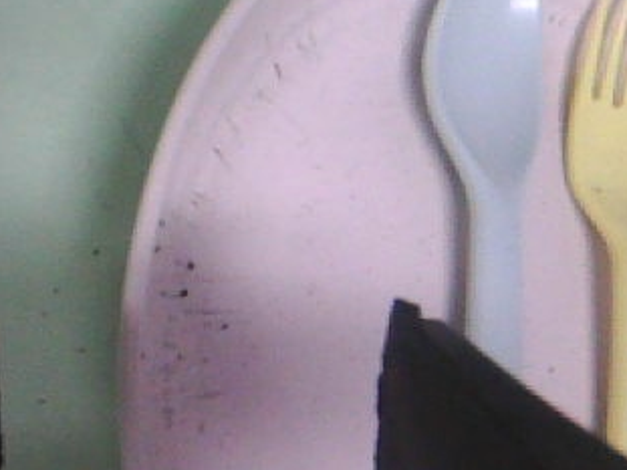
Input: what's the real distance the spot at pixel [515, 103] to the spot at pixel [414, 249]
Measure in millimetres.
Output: Around 42 millimetres
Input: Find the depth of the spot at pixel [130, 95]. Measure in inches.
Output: Around 6.9 inches
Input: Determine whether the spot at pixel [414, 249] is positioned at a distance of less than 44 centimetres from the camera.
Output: Yes
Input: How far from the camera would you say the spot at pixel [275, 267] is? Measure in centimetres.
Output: Around 18.9 centimetres
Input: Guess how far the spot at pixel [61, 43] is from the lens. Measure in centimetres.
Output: Around 16.8 centimetres
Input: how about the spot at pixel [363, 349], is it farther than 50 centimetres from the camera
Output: No
